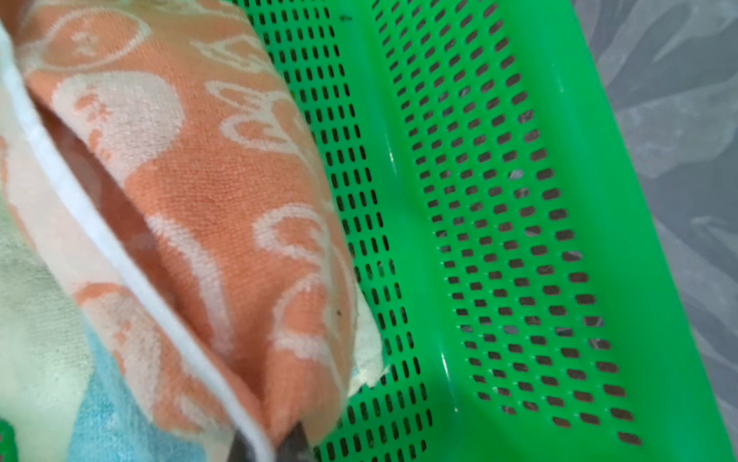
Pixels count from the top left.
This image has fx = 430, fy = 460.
Q1. Which one is more in the foreground, pixel 216,195 or pixel 514,156?
A1. pixel 216,195

Q2. Which one is more in the foreground, pixel 495,207 or pixel 735,389?
A2. pixel 495,207

Q3. Which one is more in the foreground, pixel 369,378 or pixel 592,303?
A3. pixel 592,303

Q4. I'm wondering how far pixel 552,404 is from the green basket seen at 528,133.
A4. 100 millimeters

Q5. Please verify whether the lens is less than 80 millimeters from the green basket seen at 528,133. Yes or no?
A5. no

